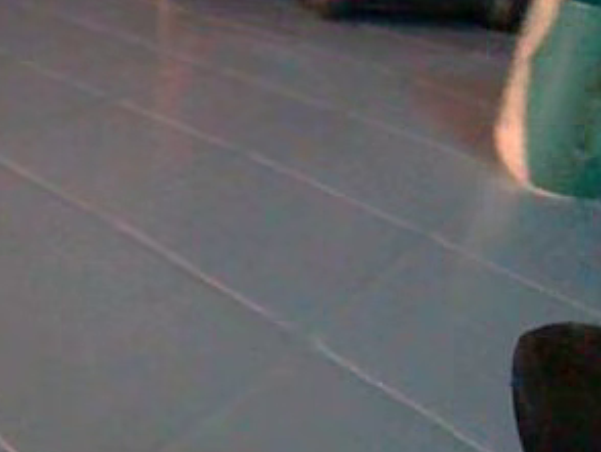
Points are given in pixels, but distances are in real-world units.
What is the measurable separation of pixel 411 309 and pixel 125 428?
12.4cm

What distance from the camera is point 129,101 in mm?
480

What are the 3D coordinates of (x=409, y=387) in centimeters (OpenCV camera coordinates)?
(3.4, 5.1, 26.5)

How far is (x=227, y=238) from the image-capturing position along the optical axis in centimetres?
33.9

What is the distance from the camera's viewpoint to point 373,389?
0.858 ft

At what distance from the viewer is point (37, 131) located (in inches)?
16.47

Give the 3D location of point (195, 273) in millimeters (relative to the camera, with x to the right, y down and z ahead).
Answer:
(-40, 18, 310)

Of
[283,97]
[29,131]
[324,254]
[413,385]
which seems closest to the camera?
[413,385]

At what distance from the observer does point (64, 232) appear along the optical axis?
32.3 centimetres

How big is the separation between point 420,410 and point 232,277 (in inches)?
3.58

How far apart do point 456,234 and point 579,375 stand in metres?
0.284

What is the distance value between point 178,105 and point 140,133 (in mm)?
55

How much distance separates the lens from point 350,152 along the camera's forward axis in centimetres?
44.7

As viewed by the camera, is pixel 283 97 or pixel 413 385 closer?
pixel 413 385

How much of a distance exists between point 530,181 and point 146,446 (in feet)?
0.884

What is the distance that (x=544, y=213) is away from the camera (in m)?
0.407

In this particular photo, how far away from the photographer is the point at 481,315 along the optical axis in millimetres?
312

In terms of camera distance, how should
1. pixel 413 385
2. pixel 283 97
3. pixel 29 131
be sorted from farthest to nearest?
1. pixel 283 97
2. pixel 29 131
3. pixel 413 385

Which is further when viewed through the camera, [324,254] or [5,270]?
[324,254]

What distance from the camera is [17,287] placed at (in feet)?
0.926

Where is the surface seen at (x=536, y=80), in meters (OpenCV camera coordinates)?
(0.109, -0.067, 0.412)

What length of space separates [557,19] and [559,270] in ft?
0.394
